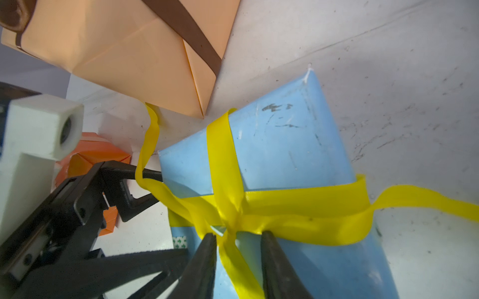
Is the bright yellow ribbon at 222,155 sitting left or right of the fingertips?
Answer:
Left.
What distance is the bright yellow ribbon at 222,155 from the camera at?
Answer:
11 cm.
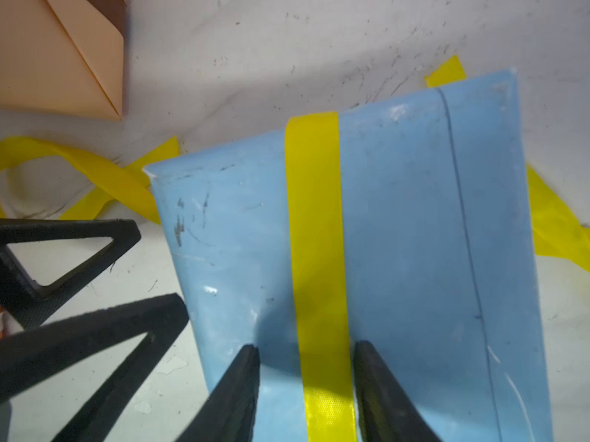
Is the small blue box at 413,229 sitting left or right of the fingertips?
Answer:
Right.
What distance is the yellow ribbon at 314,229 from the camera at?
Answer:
9 cm.
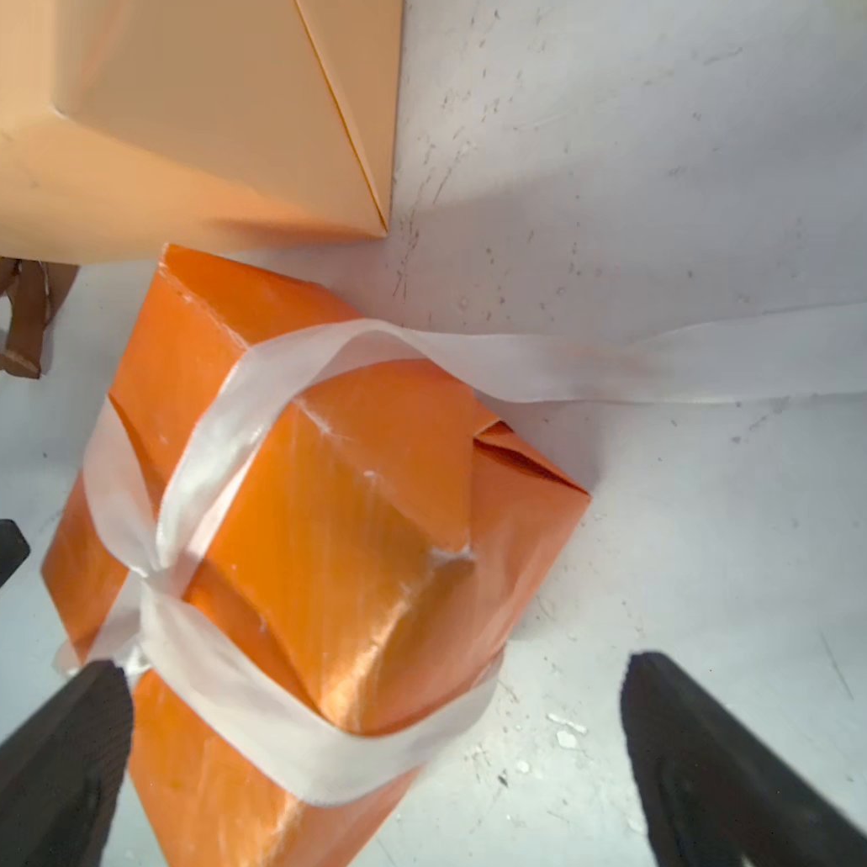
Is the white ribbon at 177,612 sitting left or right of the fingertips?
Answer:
Left.
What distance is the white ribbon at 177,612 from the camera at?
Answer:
14 cm.
